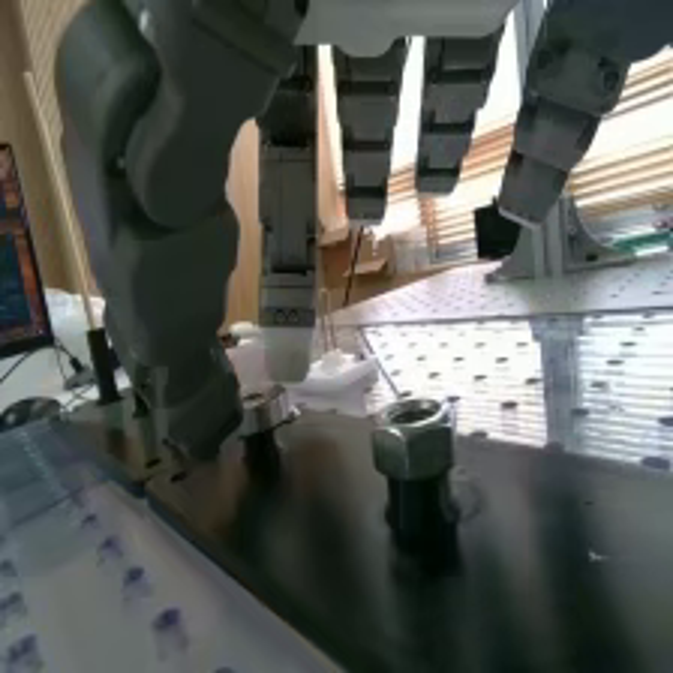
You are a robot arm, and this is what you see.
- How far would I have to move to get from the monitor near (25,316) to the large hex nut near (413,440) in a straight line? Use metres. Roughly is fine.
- 0.98 metres
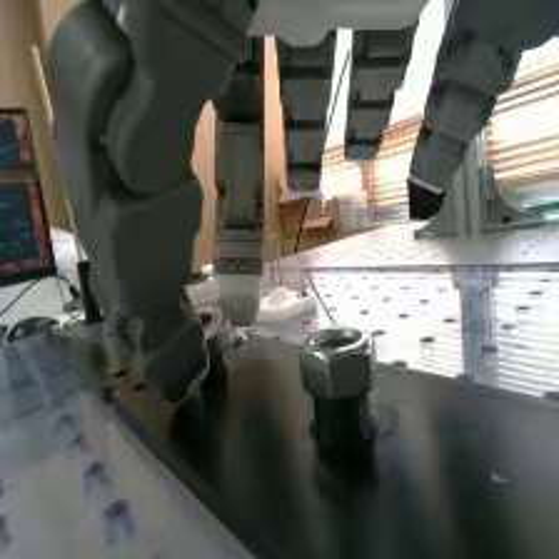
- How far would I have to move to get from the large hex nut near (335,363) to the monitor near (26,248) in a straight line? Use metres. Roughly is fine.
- 0.99 metres
